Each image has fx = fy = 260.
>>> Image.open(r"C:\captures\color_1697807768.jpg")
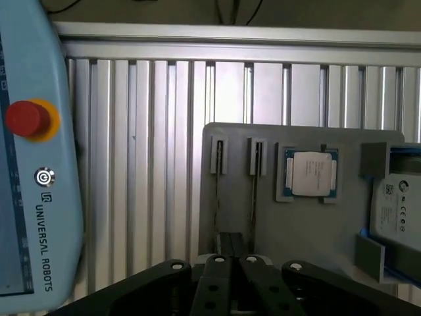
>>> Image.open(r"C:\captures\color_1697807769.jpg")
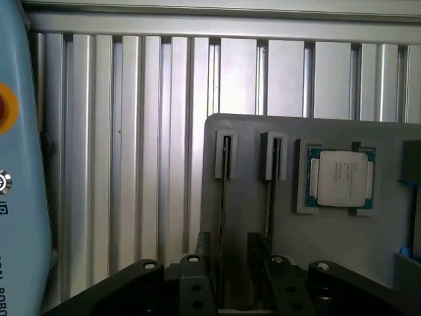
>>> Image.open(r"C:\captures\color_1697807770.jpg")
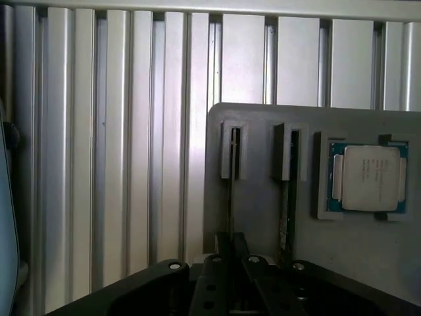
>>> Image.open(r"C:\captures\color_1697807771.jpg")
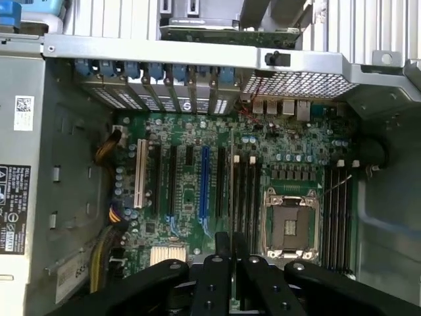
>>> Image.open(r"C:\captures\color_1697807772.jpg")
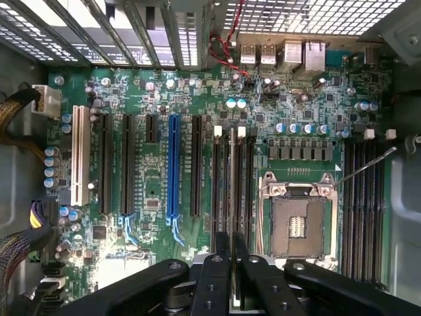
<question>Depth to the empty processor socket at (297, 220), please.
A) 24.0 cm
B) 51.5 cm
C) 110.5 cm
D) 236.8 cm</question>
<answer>A)</answer>
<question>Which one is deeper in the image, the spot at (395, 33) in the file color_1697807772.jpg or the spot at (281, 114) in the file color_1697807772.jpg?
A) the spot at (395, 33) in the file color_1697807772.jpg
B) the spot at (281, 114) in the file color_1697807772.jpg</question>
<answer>B)</answer>
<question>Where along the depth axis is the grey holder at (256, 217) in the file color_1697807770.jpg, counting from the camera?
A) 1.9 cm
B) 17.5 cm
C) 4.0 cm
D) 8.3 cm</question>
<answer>B)</answer>
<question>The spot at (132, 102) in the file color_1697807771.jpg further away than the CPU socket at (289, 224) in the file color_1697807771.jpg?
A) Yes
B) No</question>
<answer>B)</answer>
